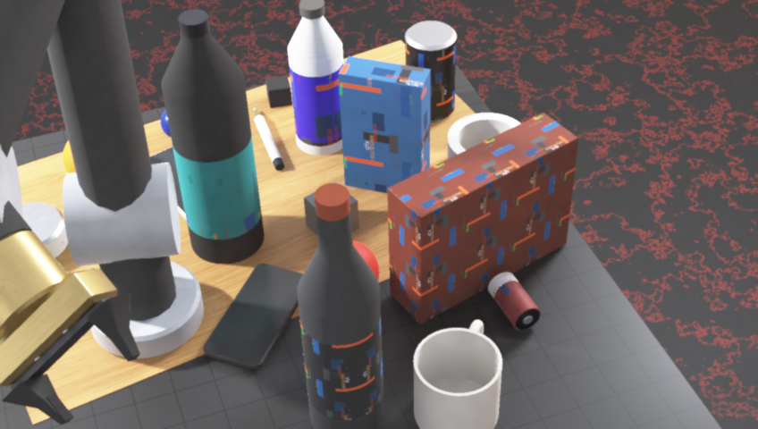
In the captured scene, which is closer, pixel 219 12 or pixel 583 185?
pixel 583 185

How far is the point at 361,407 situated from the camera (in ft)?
3.67

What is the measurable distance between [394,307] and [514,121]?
0.32 m

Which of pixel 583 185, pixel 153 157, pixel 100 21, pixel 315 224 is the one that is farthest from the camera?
pixel 583 185

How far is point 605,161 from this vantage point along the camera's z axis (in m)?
2.70

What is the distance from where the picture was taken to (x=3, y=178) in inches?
36.88

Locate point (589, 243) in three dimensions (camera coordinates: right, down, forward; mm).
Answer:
(457, 63, 2497)

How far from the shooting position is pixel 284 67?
3016mm

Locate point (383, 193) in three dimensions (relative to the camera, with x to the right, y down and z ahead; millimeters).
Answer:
(6, -26, 1433)

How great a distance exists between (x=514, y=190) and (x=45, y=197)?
60.2cm

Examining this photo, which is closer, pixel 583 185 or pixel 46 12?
pixel 46 12

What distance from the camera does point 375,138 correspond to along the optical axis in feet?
4.52

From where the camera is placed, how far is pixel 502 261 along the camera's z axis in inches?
51.06

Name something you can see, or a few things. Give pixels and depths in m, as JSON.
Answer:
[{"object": "battery", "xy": [514, 301], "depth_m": 1.250}, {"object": "box", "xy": [383, 122], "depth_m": 1.358}]

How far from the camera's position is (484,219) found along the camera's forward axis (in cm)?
123.0

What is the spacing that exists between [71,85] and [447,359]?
46.3 centimetres

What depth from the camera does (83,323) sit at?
907 millimetres

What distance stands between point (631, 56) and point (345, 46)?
2.478 ft
